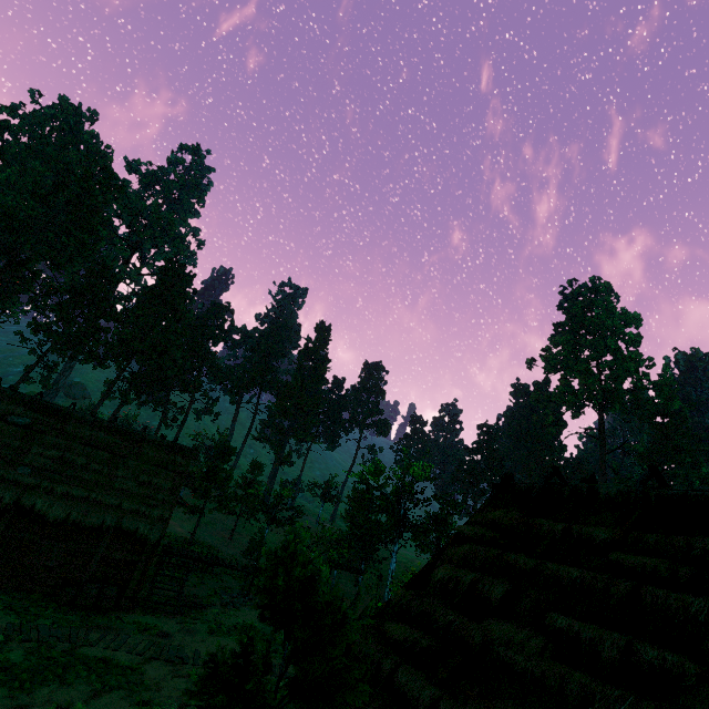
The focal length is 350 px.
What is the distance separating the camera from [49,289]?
39500mm

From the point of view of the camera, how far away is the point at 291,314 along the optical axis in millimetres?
72250

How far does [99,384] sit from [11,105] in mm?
51645

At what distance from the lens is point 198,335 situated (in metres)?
53.0

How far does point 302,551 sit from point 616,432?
8352 cm

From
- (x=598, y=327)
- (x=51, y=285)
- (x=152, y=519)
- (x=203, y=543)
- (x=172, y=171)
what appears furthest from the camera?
(x=172, y=171)

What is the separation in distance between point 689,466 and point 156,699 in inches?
2378

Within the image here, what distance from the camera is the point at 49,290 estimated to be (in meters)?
39.6

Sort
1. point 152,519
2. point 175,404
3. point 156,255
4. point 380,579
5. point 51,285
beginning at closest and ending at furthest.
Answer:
point 152,519 → point 380,579 → point 51,285 → point 175,404 → point 156,255

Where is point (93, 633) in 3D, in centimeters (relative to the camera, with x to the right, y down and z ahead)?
(-993, 1060, 1349)

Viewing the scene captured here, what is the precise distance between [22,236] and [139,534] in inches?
1432

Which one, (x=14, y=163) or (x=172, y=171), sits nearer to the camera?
(x=14, y=163)

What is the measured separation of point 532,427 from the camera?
200ft

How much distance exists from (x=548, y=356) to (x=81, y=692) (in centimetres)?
6276

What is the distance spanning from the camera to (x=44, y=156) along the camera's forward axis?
5138 cm

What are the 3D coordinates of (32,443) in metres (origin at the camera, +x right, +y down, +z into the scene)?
(-16.18, 4.48, 17.83)

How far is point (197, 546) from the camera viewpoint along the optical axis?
98.5 ft

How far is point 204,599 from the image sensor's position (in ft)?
64.1

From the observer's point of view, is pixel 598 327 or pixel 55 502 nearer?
pixel 55 502

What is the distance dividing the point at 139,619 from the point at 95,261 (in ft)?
135

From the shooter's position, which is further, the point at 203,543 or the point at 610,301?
the point at 610,301

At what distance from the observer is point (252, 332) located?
230 ft

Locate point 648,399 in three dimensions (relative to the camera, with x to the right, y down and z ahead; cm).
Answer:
(4493, 685, 5416)
